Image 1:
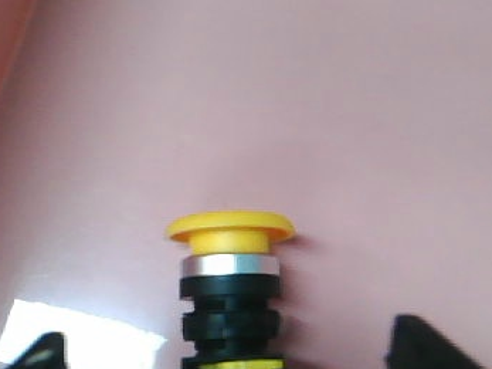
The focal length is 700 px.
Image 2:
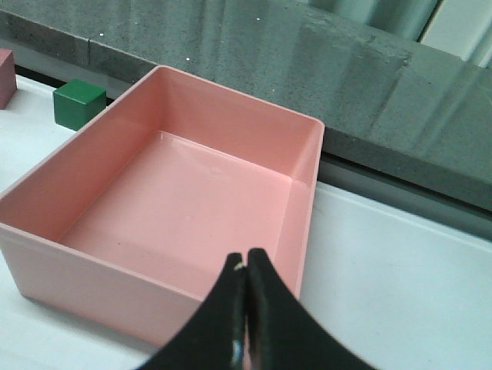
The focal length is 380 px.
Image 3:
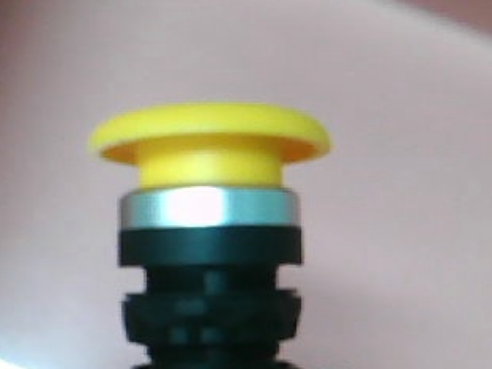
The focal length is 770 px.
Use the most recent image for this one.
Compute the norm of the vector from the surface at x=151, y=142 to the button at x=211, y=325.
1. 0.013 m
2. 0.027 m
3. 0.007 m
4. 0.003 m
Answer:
2.
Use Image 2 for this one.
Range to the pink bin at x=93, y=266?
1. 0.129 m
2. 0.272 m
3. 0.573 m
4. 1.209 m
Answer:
2.
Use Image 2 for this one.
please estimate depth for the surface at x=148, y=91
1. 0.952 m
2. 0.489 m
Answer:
2.
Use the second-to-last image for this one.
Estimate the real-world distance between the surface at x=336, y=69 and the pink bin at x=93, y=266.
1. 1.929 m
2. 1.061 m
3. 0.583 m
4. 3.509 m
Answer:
3.
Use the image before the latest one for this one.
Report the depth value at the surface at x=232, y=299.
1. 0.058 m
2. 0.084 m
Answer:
2.
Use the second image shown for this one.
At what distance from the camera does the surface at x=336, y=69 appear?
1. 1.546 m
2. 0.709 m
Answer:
2.
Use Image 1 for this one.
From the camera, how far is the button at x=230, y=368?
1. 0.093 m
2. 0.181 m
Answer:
2.
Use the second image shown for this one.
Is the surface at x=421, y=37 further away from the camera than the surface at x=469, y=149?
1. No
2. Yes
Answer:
2.
